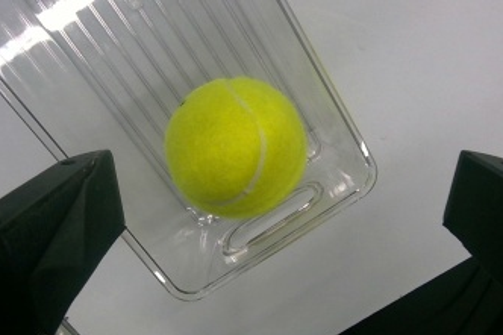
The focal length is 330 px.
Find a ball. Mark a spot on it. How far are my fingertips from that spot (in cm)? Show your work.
Where the fingertips would meet: pixel (284, 167), depth ≈ 10.8 cm
Ball: pixel (237, 149), depth ≈ 12.9 cm
Ahead = object depth - fingertip depth = 12.9 - 10.8 = 2.1 cm
Right of the fingertips ≈ -1.8 cm
Down from the fingertips ≈ -0.8 cm
Distance = √(ahead² + right² + down²) = √(2.1² + (-1.8)² + (-0.8)²) = 2.9 cm
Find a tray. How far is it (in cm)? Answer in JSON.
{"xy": [100, 61], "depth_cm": 17.6}
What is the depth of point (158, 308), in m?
0.219
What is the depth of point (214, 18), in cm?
17.7
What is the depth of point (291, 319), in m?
0.233
